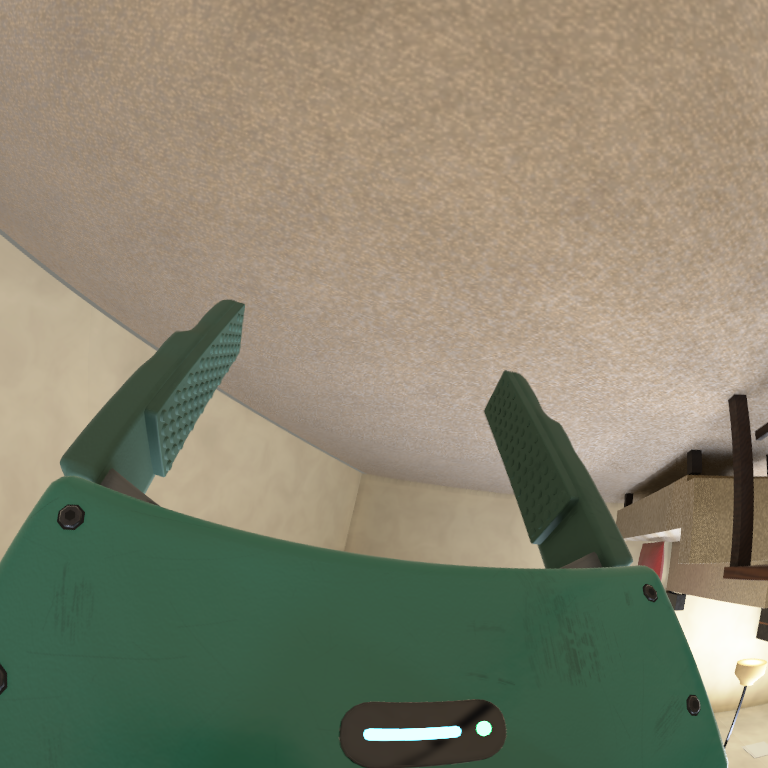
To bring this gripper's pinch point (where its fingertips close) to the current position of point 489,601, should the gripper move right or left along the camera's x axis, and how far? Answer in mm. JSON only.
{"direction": "right", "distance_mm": 19}

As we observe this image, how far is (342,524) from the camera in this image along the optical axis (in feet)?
15.933

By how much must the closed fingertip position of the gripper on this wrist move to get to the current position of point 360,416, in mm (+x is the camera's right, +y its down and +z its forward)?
(-157, 232, 2426)

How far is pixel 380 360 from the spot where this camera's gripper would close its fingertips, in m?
1.526

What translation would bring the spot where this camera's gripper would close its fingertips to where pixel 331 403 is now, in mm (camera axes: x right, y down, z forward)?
(-338, 136, 2294)

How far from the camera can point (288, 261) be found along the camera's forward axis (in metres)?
1.127

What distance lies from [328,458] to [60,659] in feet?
15.027

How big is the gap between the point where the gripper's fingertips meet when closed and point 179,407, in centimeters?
7.8

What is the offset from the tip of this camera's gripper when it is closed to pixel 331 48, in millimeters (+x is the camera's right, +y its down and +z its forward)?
(-89, -589, 333)

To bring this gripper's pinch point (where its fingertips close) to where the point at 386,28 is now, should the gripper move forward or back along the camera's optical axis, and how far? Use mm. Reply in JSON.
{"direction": "forward", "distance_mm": 285}

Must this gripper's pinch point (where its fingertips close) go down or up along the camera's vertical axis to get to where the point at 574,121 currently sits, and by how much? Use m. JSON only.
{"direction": "up", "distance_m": 0.472}

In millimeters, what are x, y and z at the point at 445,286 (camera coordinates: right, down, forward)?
(183, -290, 1087)

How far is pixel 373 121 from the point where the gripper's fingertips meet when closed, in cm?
70.2

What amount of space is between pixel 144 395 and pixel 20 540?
5.0cm

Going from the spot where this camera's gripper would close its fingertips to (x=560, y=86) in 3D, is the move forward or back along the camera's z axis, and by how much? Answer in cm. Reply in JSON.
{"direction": "forward", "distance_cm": 31.1}

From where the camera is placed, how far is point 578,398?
5.132 ft

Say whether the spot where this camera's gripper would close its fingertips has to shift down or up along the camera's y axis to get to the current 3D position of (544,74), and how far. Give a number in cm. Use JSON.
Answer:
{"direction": "up", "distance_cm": 51.6}

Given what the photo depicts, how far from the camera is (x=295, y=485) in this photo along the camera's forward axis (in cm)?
386.6

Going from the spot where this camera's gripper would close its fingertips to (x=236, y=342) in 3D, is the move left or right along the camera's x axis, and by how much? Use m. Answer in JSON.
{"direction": "left", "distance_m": 0.051}

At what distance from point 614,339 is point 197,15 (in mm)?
1426
